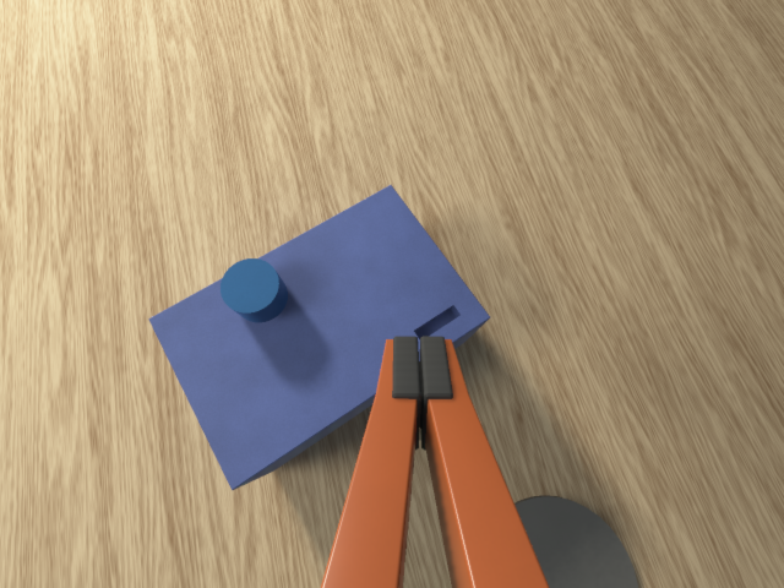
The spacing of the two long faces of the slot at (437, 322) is 7 mm.
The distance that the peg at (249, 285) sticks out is 19 mm.
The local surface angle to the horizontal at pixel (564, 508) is 0°.
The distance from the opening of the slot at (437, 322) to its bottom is 9 mm.
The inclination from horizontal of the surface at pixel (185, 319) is 0°.
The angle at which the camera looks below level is 72°.
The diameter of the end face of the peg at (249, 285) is 27 mm.
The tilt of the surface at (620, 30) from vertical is 90°.
